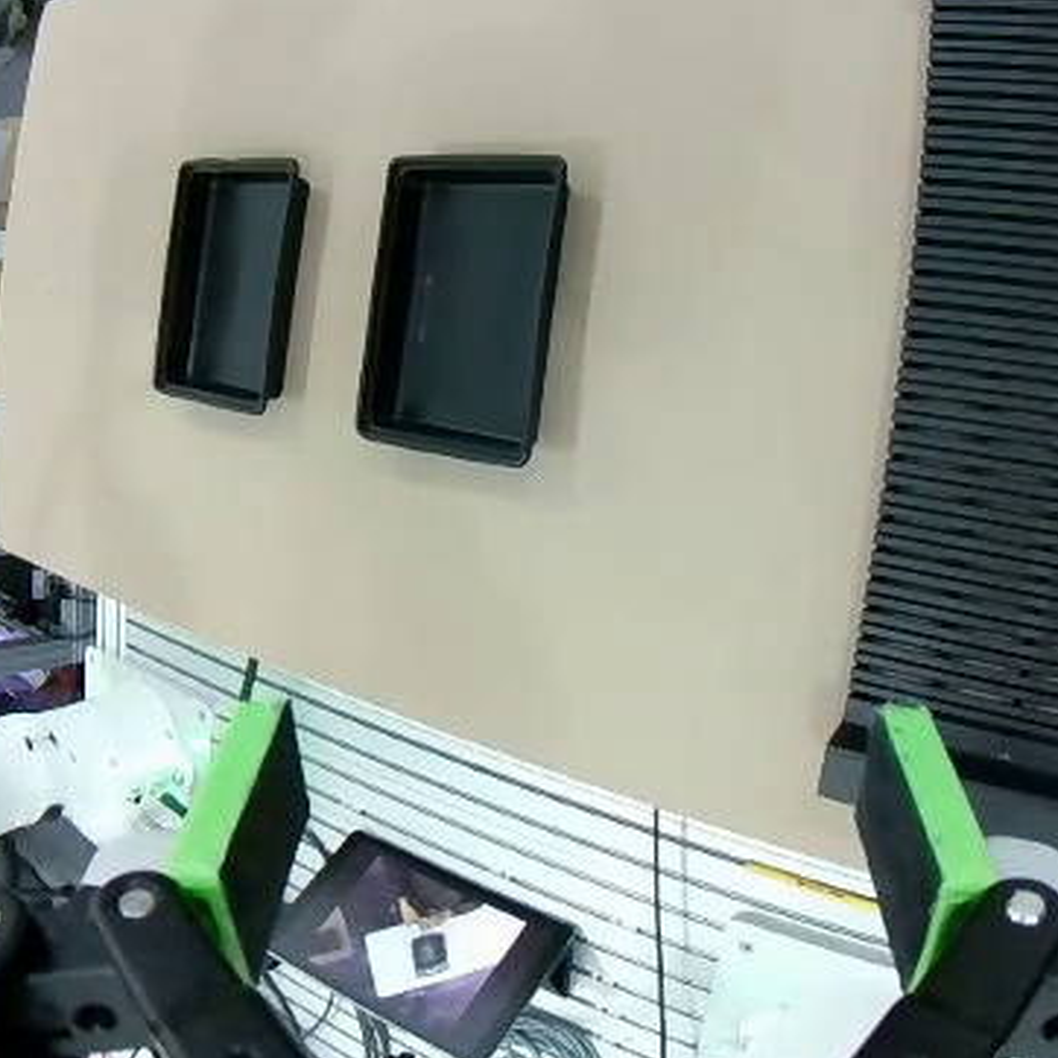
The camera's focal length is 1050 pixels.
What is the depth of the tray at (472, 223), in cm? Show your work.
Real span: about 19.0 cm
Edges: (443, 454), (481, 158)
Span in the image = sqrt((481 - 443)^2 + (454 - 158)^2) = 298 px
Depth = focal length * real span / span in the image = 1050 * 19.0 / 298 = 66.9 cm
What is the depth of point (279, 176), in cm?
75.4
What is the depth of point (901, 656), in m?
0.514
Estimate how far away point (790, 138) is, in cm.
56.4
